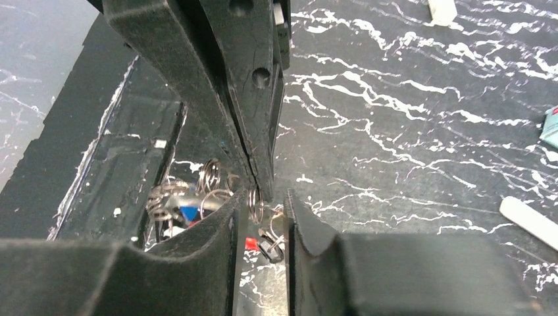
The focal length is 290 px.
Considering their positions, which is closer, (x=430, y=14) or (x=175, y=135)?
(x=175, y=135)

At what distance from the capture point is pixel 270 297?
0.235 meters

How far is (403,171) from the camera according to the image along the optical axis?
31.0 cm

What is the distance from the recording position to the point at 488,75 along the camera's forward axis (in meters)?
0.403

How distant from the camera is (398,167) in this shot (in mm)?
311

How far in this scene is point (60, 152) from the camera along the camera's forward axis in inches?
10.26

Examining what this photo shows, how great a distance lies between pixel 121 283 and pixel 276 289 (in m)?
0.225

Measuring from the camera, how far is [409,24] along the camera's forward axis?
1.400ft

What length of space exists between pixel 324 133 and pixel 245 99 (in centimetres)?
20.2

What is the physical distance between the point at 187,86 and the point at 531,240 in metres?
0.370

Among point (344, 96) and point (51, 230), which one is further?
point (344, 96)

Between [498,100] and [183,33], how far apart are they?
1.439 feet

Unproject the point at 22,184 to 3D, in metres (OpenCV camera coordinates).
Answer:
(-0.222, 0.020, 0.244)

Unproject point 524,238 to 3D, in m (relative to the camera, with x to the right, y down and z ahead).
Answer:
(0.258, 0.082, 0.296)

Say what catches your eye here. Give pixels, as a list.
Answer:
- small split ring [255,204]

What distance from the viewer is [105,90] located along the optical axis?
0.297 meters

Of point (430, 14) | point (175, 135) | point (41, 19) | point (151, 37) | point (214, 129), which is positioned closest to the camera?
point (151, 37)

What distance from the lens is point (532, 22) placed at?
480 mm
